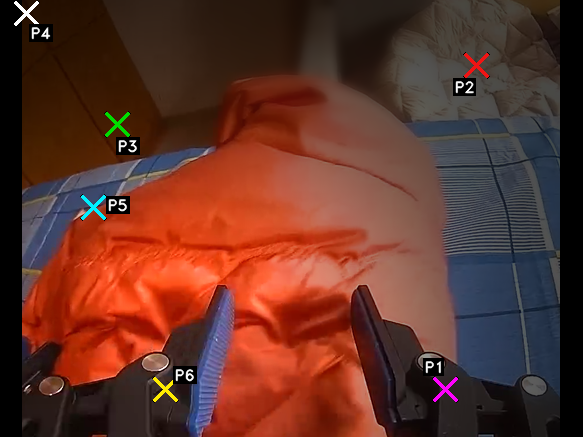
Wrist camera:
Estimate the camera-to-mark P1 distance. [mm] about 64 mm
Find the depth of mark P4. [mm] about 787 mm
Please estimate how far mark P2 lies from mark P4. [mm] about 1330 mm
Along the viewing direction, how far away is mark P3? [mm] about 1275 mm
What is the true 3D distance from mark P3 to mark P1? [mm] about 1476 mm
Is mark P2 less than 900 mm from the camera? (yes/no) yes
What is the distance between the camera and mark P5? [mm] about 447 mm
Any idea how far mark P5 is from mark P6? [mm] about 458 mm
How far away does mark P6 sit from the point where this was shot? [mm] about 68 mm
